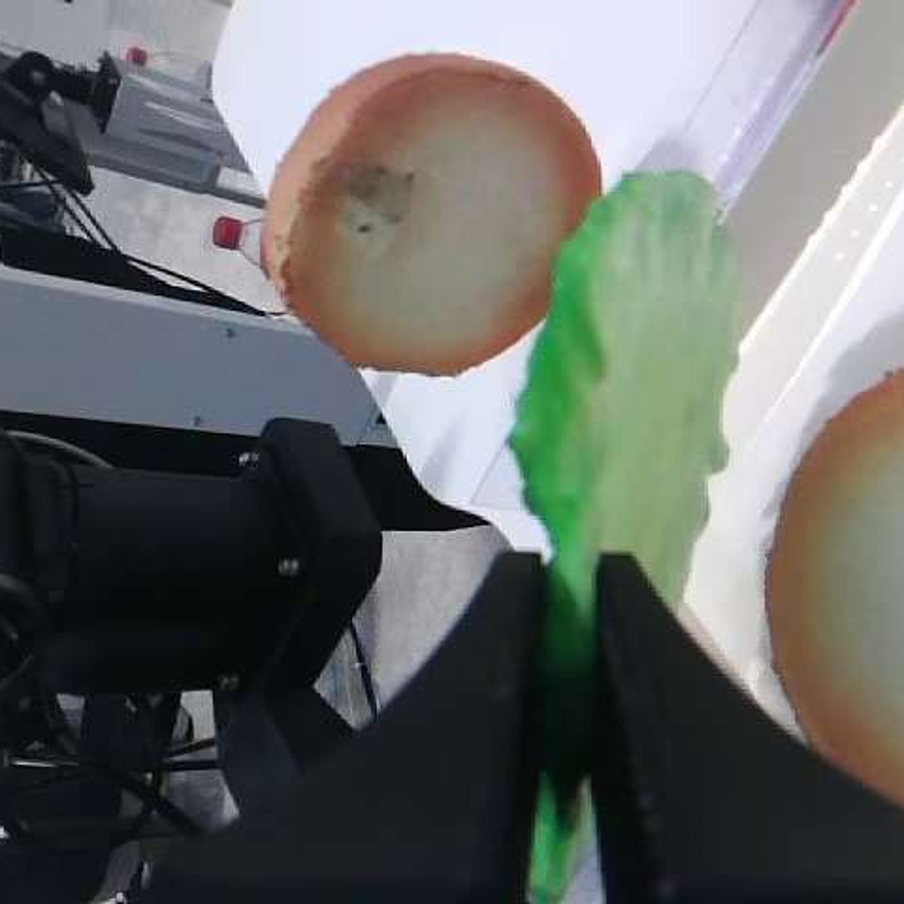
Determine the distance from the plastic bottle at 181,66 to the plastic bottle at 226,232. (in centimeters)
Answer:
45
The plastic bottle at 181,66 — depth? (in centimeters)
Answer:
126
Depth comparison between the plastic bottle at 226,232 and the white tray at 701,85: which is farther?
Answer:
plastic bottle
